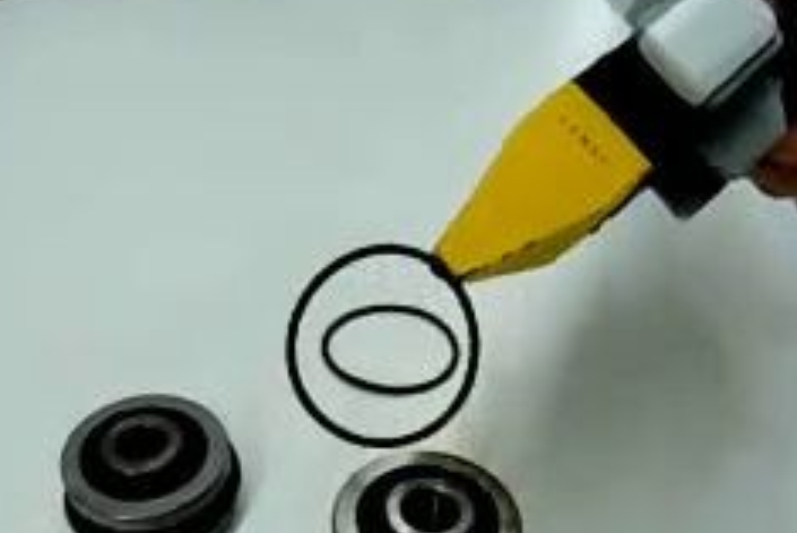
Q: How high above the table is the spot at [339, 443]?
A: About 0.0 cm.
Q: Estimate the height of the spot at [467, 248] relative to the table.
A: About 6.7 cm.
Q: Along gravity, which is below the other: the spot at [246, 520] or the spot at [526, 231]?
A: The spot at [246, 520].
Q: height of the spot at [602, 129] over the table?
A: About 9.0 cm.
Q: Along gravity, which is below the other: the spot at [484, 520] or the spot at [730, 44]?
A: The spot at [484, 520].
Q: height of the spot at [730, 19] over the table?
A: About 11.8 cm.
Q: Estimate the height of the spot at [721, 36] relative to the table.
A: About 11.4 cm.
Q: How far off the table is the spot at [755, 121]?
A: About 9.4 cm.
